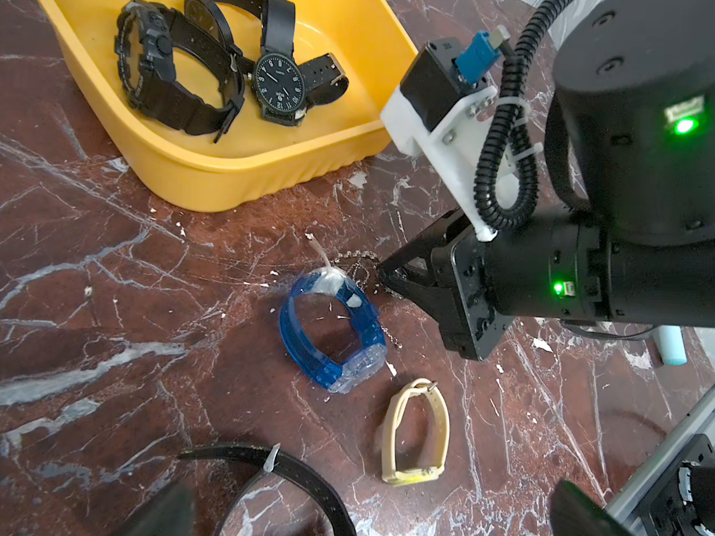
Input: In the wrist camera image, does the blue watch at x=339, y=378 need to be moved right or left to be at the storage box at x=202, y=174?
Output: left
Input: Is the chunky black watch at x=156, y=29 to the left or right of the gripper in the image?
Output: left
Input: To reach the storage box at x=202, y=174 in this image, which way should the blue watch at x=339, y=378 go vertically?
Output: up
